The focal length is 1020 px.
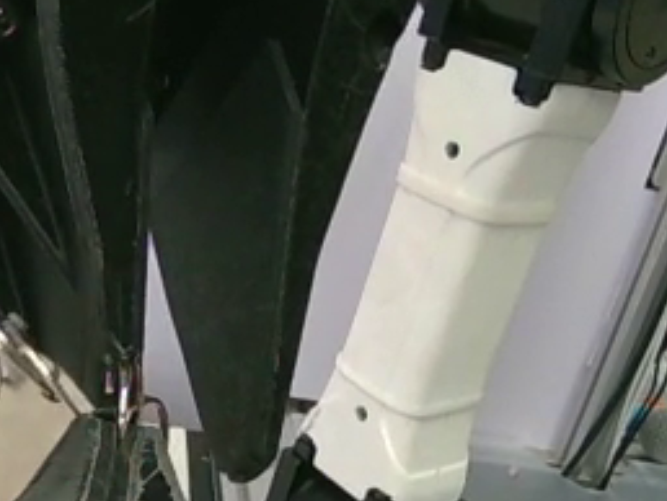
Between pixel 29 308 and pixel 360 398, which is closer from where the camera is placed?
pixel 29 308

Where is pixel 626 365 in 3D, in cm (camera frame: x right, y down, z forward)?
(21.3, 8.7, 79.5)

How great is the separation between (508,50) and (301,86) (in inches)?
9.84

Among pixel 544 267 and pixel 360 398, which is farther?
pixel 544 267

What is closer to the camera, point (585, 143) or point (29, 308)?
point (29, 308)

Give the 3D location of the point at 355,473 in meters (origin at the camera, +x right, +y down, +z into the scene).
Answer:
(0.009, 0.099, 0.451)

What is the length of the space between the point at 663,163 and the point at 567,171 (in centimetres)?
36.6

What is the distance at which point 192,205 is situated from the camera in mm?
187

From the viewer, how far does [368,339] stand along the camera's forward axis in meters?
0.45

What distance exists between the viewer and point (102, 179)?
15.0 cm

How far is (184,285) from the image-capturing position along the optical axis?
0.622 ft

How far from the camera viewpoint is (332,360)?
80.5 centimetres

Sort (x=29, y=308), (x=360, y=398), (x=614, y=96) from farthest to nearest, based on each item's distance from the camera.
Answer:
(x=360, y=398) → (x=614, y=96) → (x=29, y=308)

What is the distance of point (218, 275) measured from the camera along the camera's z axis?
7.17 inches

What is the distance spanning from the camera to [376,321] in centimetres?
44.4

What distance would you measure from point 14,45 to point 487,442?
0.71 metres

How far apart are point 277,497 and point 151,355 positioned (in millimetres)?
317

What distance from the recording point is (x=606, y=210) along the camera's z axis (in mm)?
774

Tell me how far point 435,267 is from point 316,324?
0.38 m

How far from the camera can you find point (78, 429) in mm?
132

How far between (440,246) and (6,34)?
0.28m

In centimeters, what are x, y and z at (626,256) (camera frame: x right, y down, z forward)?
(20.9, 0.7, 78.7)

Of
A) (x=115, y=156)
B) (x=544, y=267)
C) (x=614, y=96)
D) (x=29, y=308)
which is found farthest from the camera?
(x=544, y=267)
